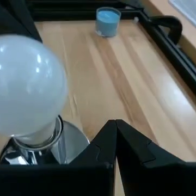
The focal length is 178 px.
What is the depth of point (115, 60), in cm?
33.0
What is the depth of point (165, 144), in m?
0.231
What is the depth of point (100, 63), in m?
0.320
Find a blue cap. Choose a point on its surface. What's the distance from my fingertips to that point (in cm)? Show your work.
Where the fingertips would meet: pixel (120, 127), depth ≈ 10.9 cm
Blue cap: pixel (107, 21), depth ≈ 35.6 cm
Forward = object depth − fingertip depth = 35.6 − 10.9 = 24.7 cm
Right of the fingertips ≈ -0.1 cm
Down from the fingertips ≈ -17.1 cm
Total distance = √(forward² + right² + down²) = √(24.7² + (-0.1)² + (-17.1)²) = 30.0 cm
